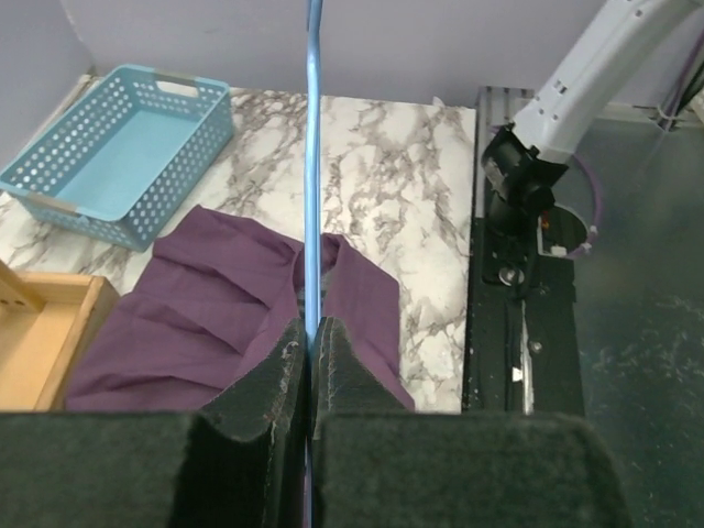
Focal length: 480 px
Input: dist point (97, 199) to point (641, 108), in cm? Use a full sentence.
Output: The actual distance between point (97, 199) and point (641, 108) is close to 88.1 centimeters.
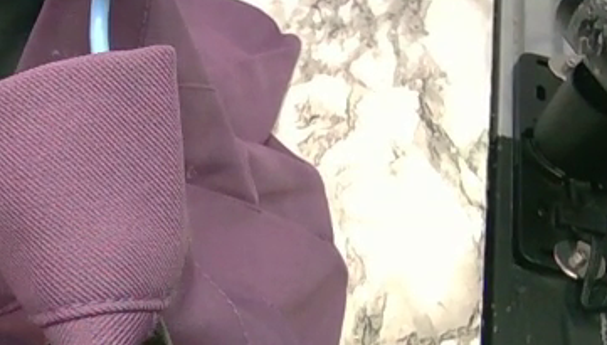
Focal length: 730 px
Input: dist point (597, 305) to point (483, 334), in cm? Use a full sentence.
Output: The actual distance between point (597, 305) and point (483, 334) is close to 6.9 centimeters.
